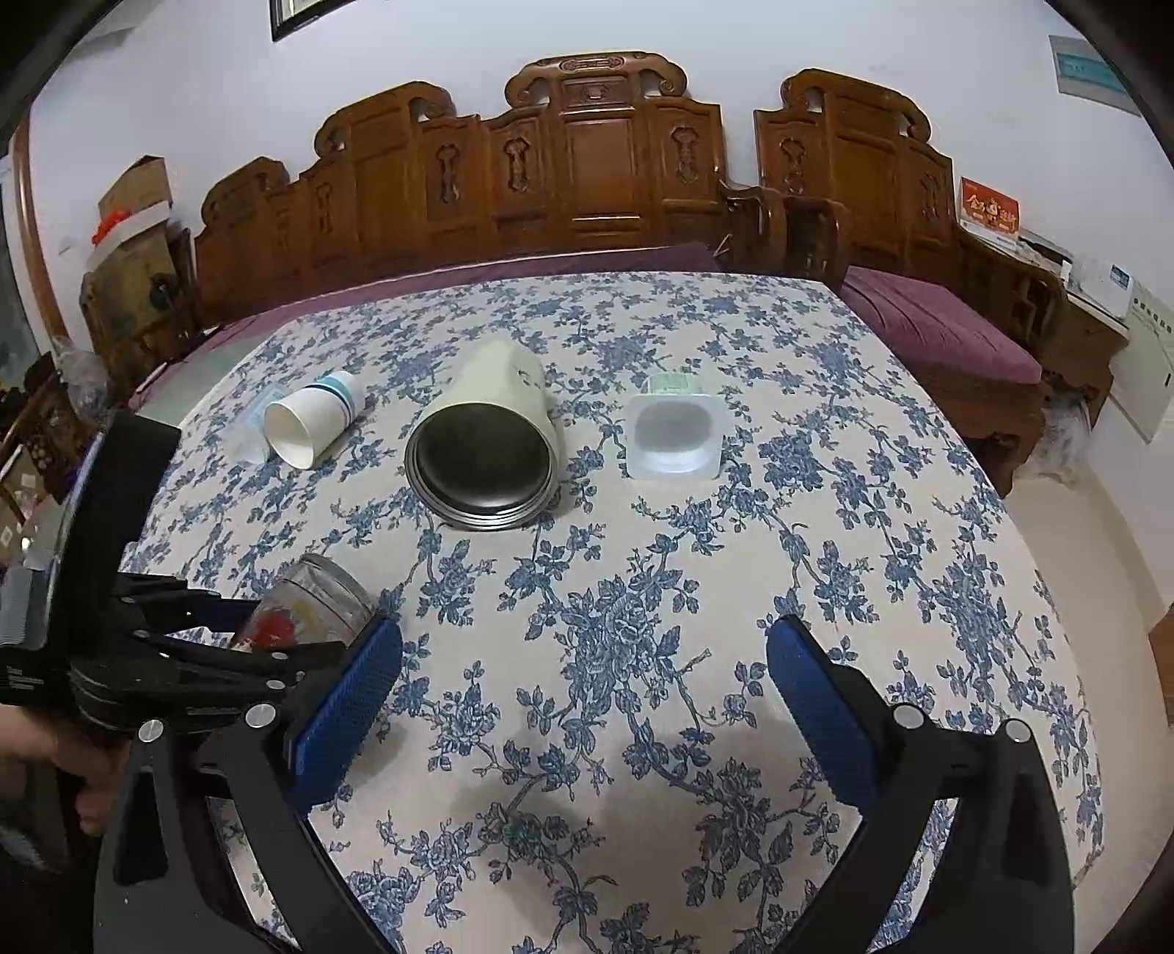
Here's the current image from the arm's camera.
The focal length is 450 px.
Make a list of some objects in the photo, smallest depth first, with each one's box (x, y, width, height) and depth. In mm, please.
1. white plastic container: [624, 373, 105, 108]; 285 mm
2. white paper cup: [404, 340, 157, 190]; 293 mm
3. white paper cup: [263, 371, 102, 99]; 337 mm
4. purple seat cushion: [839, 266, 203, 118]; 690 mm
5. carved wooden sofa: [196, 52, 648, 275]; 1012 mm
6. purple seat cushion: [214, 241, 507, 105]; 1031 mm

